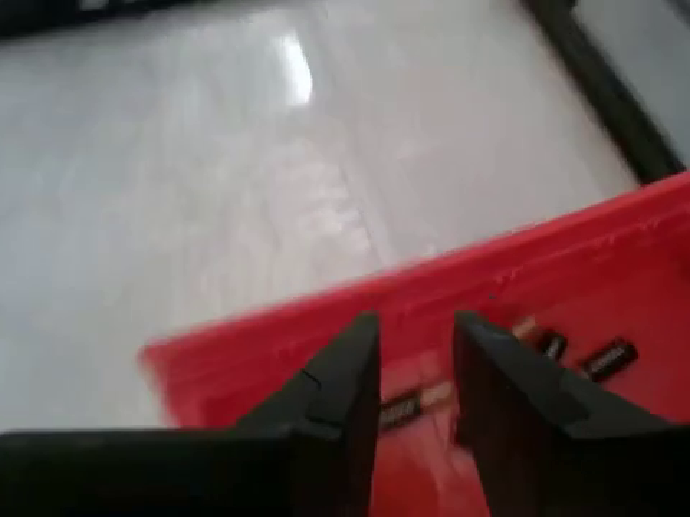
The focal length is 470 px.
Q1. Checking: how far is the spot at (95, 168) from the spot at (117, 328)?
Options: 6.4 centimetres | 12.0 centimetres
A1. 12.0 centimetres

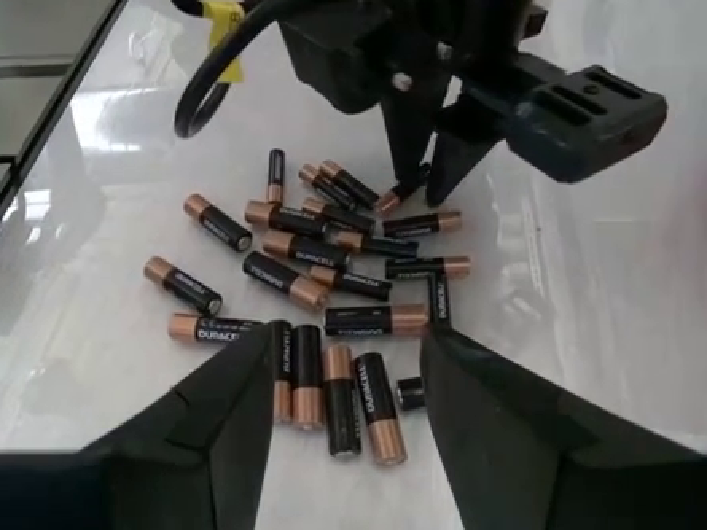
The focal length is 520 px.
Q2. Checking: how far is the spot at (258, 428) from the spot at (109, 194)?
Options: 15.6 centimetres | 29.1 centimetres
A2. 29.1 centimetres

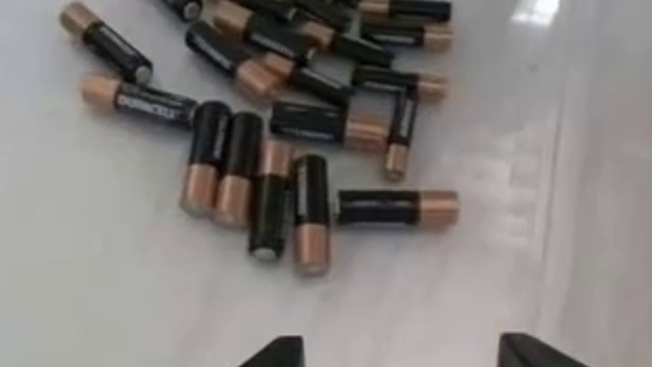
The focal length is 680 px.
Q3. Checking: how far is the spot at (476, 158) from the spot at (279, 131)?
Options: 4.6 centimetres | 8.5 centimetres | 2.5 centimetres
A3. 8.5 centimetres

